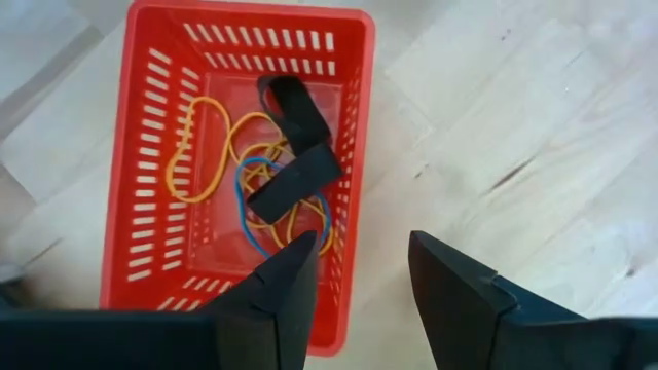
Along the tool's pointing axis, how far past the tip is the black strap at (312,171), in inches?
~2.4 in.

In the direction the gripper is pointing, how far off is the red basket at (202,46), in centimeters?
~9.7 cm.

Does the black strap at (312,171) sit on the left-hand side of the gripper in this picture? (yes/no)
Yes.

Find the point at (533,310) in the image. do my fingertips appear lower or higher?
Higher.

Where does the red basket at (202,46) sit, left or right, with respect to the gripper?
Left.

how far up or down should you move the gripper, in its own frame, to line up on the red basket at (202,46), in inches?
Up 2.6 in.

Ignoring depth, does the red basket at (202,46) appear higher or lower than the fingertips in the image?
Higher.

